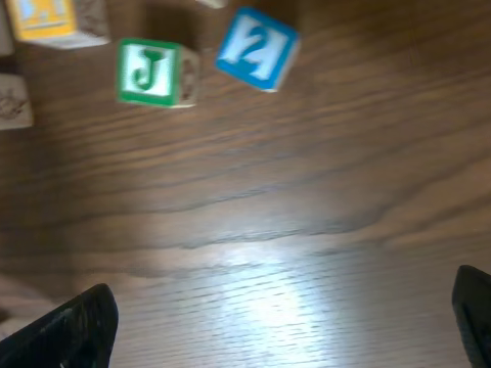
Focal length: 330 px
Query: Estimate how much forward motion is left before the fingertips draw level with the yellow-faced cube at x=55, y=24.
A) 7.0 in
B) 1.4 in
C) 4.1 in
D) 2.4 in
Result: C
Query: how far do I still have to push forward to be even with the block at x=260, y=47
A) 1.0 in
B) 1.9 in
C) 7.2 in
D) 3.7 in
Result: D
Query: what's the side-to-side gap from the fingers to the block at x=260, y=47
Result: left 0.3 in
Query: Which way, up or down in its own camera frame, should the end effector shift to point directly at the yellow-faced cube at x=55, y=24?
A) up
B) down
Result: A
Query: What's the image-vertical offset of the block at x=260, y=47 from the gripper's line in the wrist camera?
A) up 2.5 in
B) down 2.5 in
Result: A
Query: How far should the hand move laterally to line up with the yellow-faced cube at x=55, y=24?
A) left 4.2 in
B) right 4.2 in
Result: A
